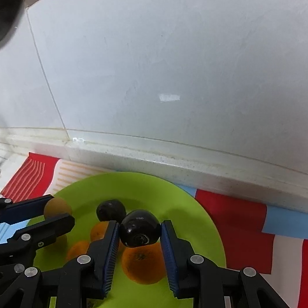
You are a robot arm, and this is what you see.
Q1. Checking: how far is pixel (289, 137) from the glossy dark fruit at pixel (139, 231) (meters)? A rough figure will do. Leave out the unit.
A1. 0.16

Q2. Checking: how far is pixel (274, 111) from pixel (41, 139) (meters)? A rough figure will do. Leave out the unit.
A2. 0.32

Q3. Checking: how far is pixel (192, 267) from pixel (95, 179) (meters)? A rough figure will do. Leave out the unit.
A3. 0.17

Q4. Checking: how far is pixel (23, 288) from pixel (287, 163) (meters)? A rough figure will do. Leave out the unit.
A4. 0.23

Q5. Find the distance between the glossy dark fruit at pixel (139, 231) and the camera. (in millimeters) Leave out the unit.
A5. 109

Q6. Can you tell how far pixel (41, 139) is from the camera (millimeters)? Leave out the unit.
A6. 259

